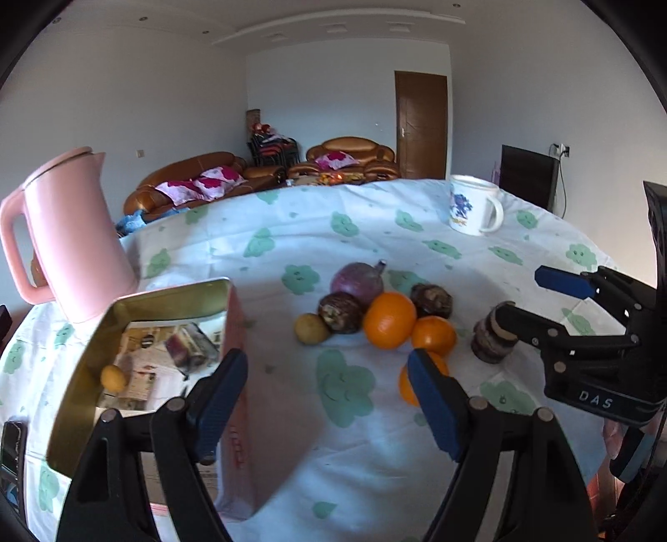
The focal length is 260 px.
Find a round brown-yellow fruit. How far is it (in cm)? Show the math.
Location: (311, 330)
Endpoints: (301, 314), (319, 343)
Size in the image = sqrt((319 - 301)^2 + (343 - 314)^2) = 34 px
Physical size: about 2.8 cm
Distance = focal length * physical size / size in the image = 260 * 2.8 / 34 = 21.4 cm
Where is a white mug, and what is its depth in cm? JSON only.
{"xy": [473, 198], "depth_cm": 36.3}
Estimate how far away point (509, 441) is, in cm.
5.4
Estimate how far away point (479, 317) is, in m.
0.23
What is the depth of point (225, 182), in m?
2.52
